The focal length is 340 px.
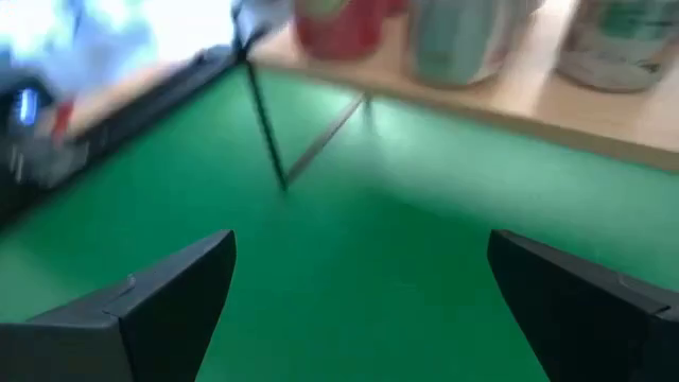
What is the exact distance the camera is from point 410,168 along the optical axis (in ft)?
1.297

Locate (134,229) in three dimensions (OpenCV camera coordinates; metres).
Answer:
(-0.230, 0.045, 0.389)

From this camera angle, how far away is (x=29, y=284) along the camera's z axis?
1.154ft

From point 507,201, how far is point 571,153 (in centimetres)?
10.3

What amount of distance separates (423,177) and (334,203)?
10.3 cm

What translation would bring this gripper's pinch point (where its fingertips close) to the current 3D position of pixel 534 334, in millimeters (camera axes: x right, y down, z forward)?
(40, 19, -22)

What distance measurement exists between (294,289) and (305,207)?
95 millimetres

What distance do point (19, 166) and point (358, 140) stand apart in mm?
415

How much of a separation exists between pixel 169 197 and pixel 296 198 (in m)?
0.159

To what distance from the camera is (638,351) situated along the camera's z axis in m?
0.061

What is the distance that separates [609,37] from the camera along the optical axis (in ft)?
0.654

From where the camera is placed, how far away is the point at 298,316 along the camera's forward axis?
320mm

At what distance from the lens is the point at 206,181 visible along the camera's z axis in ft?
1.405

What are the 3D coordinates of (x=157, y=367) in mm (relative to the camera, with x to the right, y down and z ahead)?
(-36, 36, 68)

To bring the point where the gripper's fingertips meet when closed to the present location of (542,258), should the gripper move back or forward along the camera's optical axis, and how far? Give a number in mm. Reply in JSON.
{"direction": "back", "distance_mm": 26}

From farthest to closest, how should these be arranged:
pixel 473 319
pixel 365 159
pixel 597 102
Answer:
1. pixel 365 159
2. pixel 473 319
3. pixel 597 102

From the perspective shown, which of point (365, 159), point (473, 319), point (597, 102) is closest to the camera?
point (597, 102)

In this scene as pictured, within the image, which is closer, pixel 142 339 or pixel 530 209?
pixel 142 339

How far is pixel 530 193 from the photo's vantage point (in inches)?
13.03

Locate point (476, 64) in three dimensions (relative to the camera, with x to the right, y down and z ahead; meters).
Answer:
(0.091, -0.081, 0.220)

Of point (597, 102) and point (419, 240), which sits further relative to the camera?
point (419, 240)

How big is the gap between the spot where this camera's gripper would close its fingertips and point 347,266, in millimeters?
244

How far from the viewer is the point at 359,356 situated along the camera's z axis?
0.292m

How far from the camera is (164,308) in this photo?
0.229 feet

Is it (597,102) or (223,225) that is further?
(223,225)

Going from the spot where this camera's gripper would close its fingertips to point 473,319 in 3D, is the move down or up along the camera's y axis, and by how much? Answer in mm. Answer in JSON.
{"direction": "down", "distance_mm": 94}

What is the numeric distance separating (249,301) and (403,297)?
0.488ft
